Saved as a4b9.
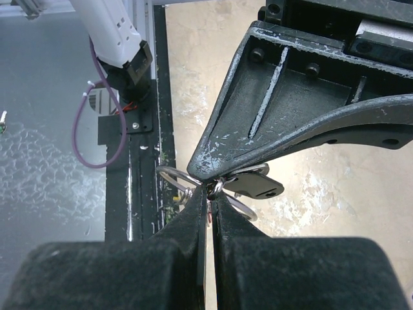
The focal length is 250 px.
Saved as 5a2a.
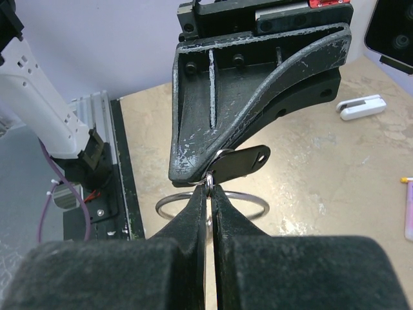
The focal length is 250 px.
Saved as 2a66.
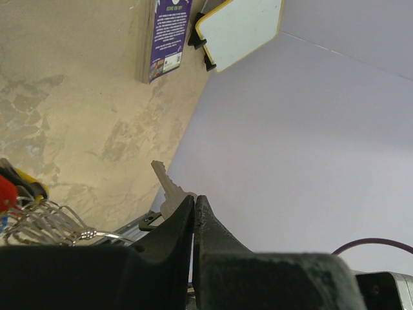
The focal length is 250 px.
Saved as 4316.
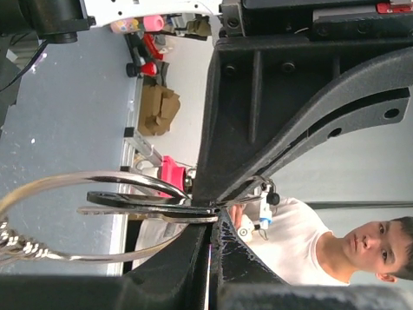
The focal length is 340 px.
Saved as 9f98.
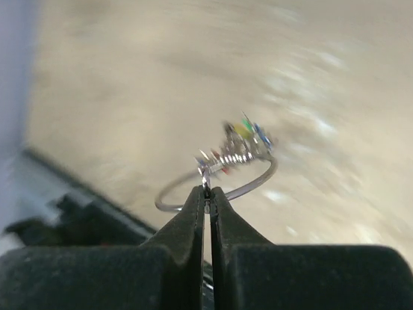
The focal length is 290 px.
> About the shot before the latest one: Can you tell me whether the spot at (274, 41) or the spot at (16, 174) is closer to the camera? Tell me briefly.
Closer: the spot at (274, 41)
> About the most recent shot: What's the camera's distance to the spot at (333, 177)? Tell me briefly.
Approximately 32.8 centimeters.
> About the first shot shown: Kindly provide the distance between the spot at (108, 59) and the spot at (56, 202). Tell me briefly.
I'd say 29.5 centimeters.
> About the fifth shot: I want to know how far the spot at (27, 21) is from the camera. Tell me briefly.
Somewhere near 57.6 centimeters.
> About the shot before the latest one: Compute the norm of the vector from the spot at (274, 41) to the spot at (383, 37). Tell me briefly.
Approximately 5.1 centimeters.
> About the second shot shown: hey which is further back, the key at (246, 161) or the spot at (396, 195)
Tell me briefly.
The spot at (396, 195) is the more distant one.
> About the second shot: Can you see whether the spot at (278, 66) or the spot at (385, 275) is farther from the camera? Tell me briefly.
Looks like the spot at (278, 66).
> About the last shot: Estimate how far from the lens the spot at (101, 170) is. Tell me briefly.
Maybe 52.3 centimeters.
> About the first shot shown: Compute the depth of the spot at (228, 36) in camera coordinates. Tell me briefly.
61.7 centimeters.
